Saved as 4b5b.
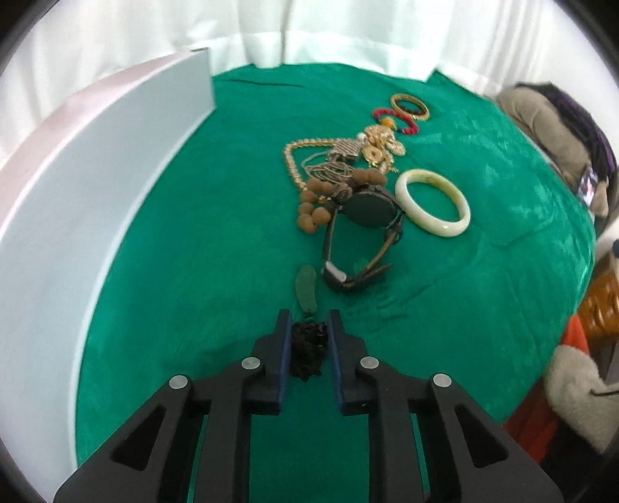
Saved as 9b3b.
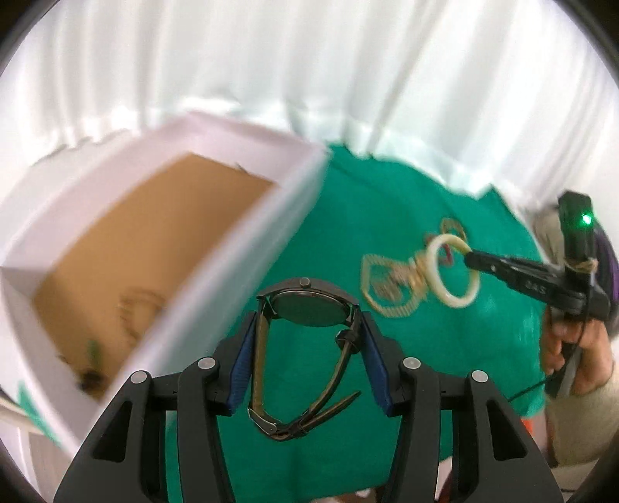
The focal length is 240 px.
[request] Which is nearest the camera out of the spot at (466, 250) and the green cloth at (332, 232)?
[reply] spot at (466, 250)
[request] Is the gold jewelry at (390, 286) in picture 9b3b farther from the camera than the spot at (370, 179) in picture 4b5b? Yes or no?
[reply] yes
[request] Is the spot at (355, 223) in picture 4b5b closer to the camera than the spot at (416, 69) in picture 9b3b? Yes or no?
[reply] yes
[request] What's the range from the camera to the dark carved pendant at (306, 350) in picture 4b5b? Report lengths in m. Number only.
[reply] 0.105
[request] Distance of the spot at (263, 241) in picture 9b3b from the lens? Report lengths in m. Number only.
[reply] 0.254
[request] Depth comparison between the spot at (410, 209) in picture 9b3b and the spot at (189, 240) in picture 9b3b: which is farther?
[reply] spot at (410, 209) in picture 9b3b
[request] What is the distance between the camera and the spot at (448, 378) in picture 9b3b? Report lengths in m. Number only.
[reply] 0.067
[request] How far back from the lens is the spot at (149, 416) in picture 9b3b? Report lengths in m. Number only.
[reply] 0.048
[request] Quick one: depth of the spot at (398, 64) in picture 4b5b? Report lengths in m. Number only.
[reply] 0.439
